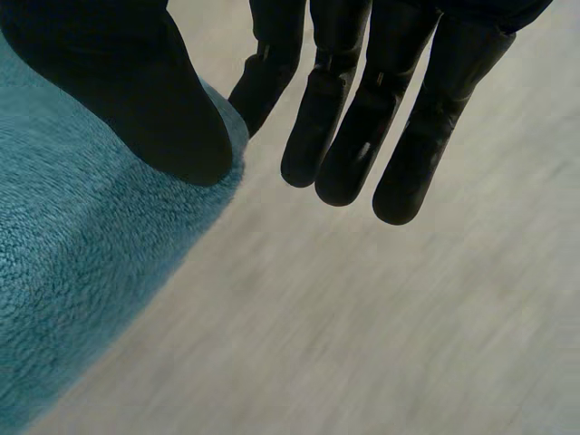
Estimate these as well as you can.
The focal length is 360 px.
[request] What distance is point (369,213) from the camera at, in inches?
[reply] About 18.7 inches from the camera.
